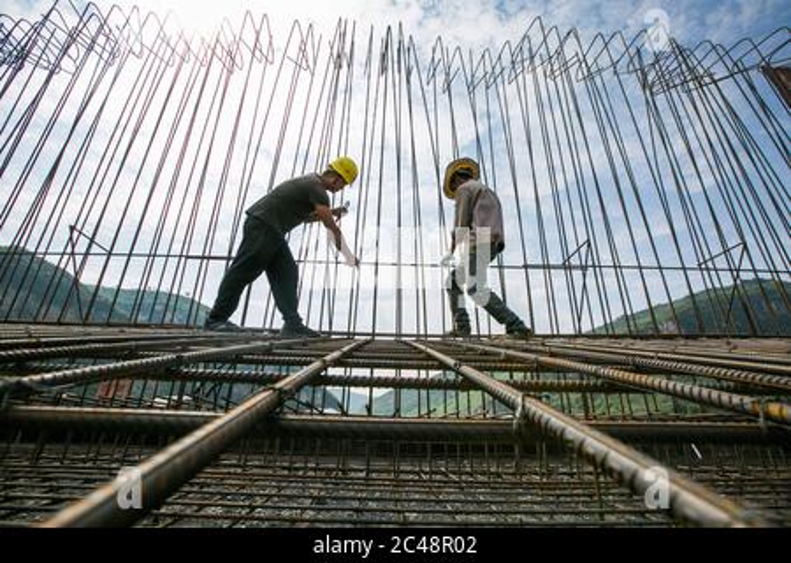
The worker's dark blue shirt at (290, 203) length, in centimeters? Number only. 68
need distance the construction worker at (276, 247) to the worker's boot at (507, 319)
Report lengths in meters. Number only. 2.10
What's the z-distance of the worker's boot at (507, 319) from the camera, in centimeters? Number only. 435
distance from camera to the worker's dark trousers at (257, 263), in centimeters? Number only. 415
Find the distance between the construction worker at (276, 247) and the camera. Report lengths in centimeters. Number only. 424
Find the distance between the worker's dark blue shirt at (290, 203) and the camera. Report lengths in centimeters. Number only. 438
